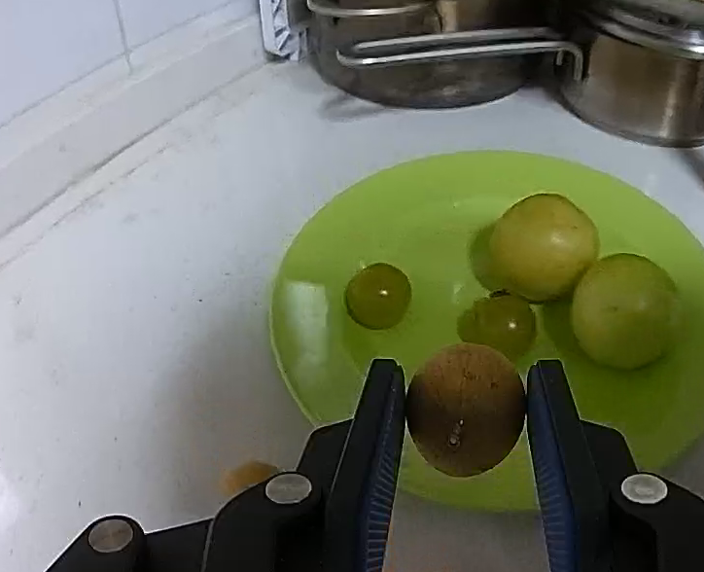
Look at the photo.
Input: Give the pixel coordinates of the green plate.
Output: (375,236)
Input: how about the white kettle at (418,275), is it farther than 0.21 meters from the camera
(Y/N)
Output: I don't see the white kettle anywhere in the frame.
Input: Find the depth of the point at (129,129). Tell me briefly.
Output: The estimated depth of the point at (129,129) from the camera is 0.420 meters.
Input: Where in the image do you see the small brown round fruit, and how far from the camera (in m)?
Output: (468,409), 0.115 meters
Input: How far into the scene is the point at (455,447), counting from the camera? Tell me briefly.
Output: In camera coordinates, the point at (455,447) has a depth of 0.116 meters.
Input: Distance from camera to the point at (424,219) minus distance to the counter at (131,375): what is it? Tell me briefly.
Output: The extra depth of the point at (424,219) over the counter at (131,375) is 0.047 meters.
